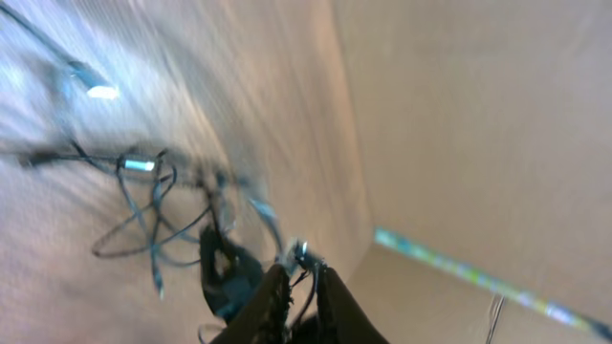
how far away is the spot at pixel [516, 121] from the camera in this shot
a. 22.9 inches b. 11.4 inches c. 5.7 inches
a
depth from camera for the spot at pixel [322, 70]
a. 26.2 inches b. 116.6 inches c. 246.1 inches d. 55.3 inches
a
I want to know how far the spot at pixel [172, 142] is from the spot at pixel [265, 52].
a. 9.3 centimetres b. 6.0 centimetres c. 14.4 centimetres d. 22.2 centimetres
d
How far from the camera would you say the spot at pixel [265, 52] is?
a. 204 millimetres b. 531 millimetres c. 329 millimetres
b
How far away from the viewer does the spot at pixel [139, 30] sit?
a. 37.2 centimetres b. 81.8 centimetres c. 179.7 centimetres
a
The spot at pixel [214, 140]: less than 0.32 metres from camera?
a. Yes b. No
b
